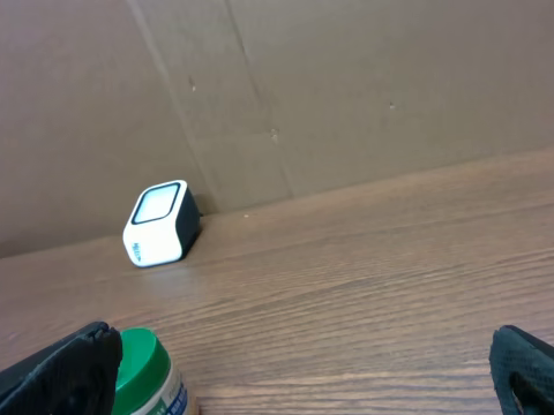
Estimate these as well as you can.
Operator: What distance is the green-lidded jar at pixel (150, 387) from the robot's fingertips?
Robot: 214mm
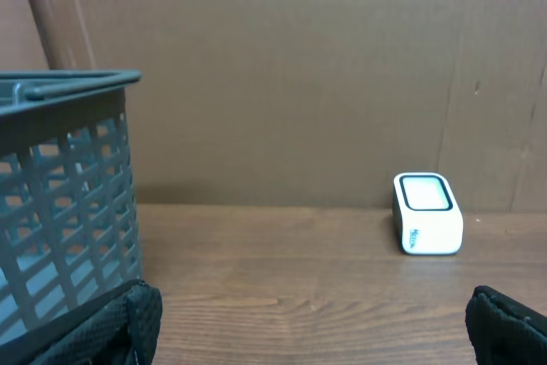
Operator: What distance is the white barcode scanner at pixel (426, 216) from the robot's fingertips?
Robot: 429mm
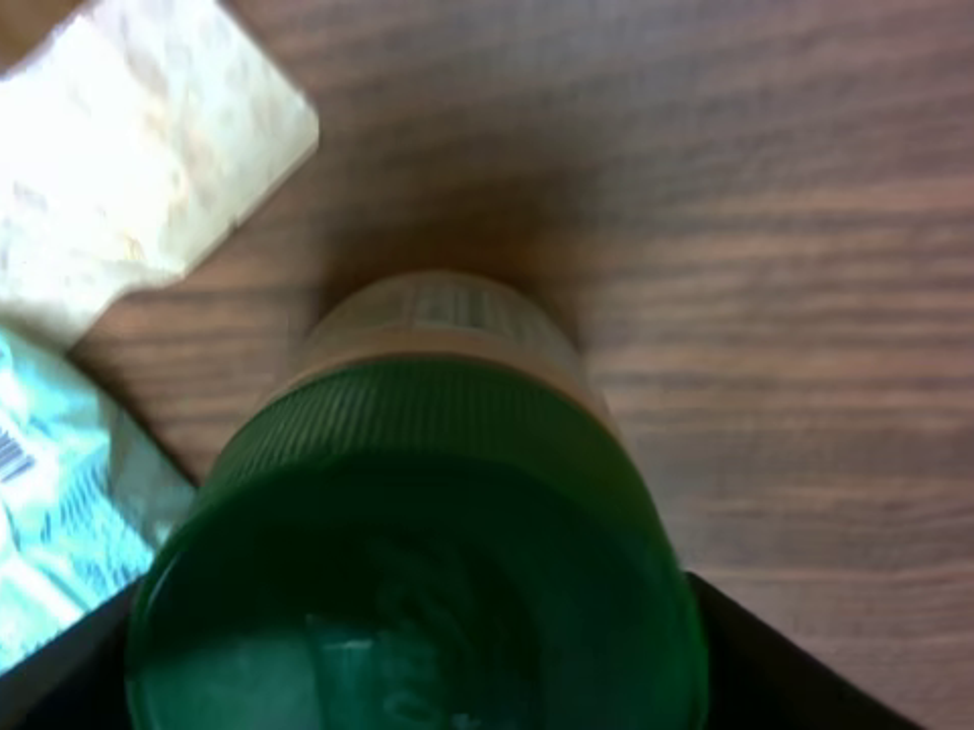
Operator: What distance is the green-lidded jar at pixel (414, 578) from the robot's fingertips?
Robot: 33mm
